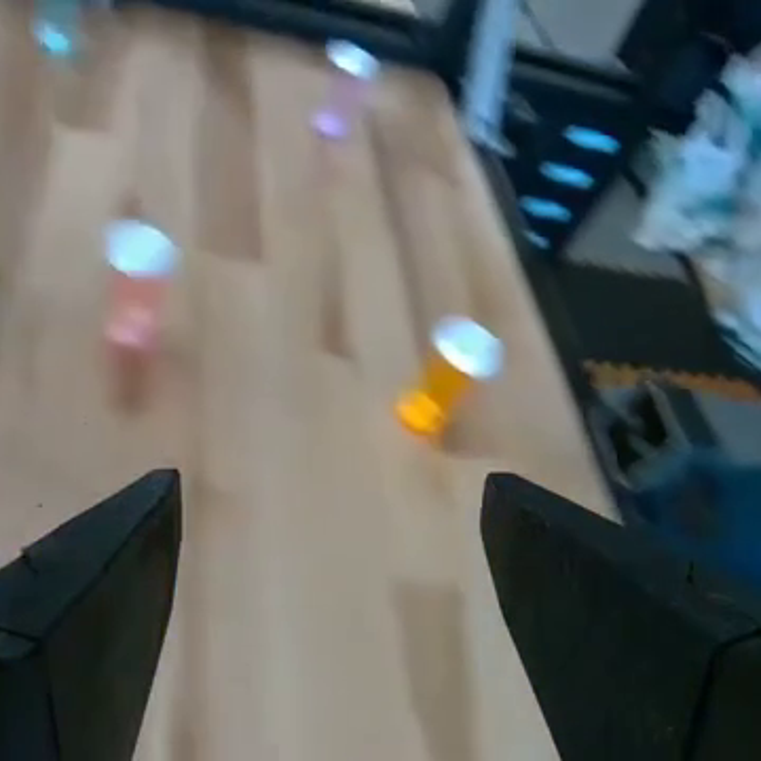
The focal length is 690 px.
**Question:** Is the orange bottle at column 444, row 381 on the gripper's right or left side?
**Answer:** right

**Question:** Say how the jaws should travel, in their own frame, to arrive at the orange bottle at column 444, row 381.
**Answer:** right: 6.6 centimetres, down: 5.3 centimetres and forward: 21.1 centimetres

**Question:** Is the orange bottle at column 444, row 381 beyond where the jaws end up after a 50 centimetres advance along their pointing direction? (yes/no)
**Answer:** no

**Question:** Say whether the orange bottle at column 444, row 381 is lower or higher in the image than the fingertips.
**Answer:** higher

